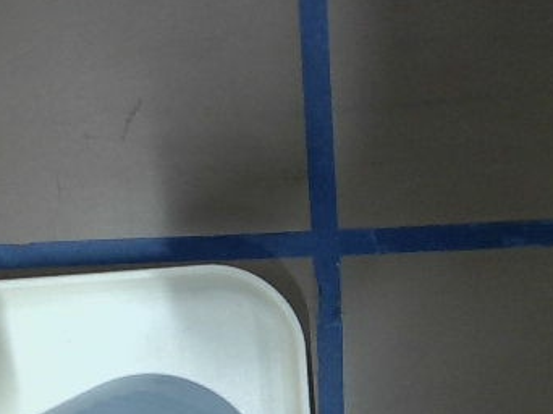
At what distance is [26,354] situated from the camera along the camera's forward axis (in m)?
0.289

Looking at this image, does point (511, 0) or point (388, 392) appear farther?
point (388, 392)

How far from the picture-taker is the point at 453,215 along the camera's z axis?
0.928 ft

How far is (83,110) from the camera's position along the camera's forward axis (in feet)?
0.915

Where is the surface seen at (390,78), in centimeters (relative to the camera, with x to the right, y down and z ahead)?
(4.0, -4.5, 27.6)

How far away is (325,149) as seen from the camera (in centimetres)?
28.0

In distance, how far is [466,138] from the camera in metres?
0.279

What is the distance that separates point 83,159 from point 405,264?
127 mm

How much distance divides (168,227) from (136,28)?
0.073 m

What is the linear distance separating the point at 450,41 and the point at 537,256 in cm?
8.4

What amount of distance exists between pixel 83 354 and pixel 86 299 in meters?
0.023

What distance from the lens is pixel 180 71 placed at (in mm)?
277

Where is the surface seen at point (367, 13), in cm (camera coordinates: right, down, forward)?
(3.1, -6.7, 27.3)

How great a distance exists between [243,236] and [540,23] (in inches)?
5.01

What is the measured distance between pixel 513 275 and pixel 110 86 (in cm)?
16.5

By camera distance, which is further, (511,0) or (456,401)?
(456,401)

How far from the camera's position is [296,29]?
0.274 m

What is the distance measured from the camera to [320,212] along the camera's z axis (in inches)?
11.15

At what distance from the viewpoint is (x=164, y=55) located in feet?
0.906

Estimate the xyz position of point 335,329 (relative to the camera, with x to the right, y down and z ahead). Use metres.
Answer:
(0.023, 0.047, 0.289)
